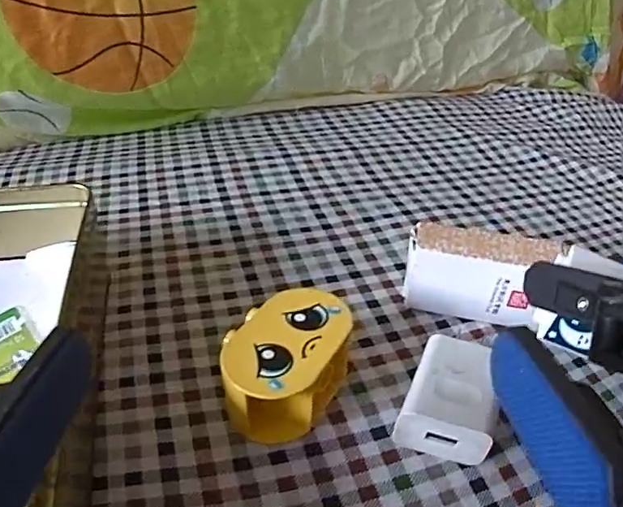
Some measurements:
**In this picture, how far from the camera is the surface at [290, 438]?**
About 18 centimetres.

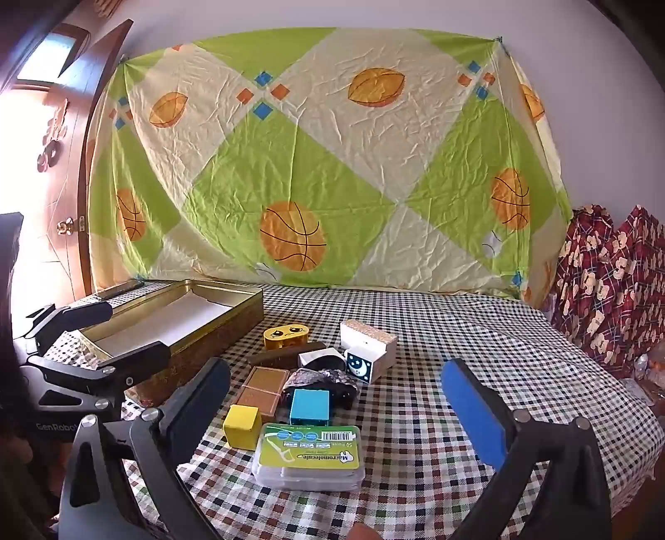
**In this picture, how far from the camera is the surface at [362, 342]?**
About 32 centimetres.

